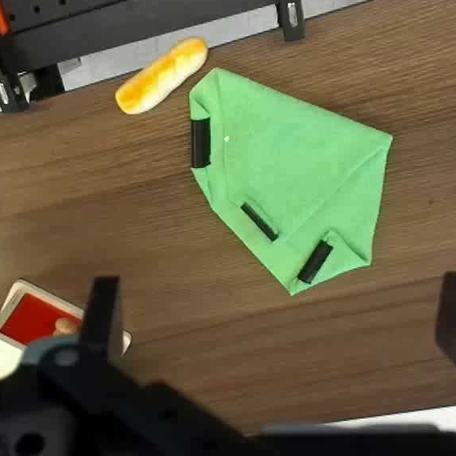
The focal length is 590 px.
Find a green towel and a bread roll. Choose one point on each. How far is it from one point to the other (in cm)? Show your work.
Green towel: at (296, 168), depth ≈ 57.1 cm
Bread roll: at (162, 76), depth ≈ 55.7 cm
Difference across the image ≈ 15.6 cm
Depth difference = 57.1 − 55.7 = 1.4 cm
Total distance = √(difference across the image² + depth difference²) = √(15.6² + 1.4²) = 15.7 cm
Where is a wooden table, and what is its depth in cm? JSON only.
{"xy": [87, 177], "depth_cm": 62.0}
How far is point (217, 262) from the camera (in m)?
0.639
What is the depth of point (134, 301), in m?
0.674
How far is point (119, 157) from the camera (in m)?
0.605
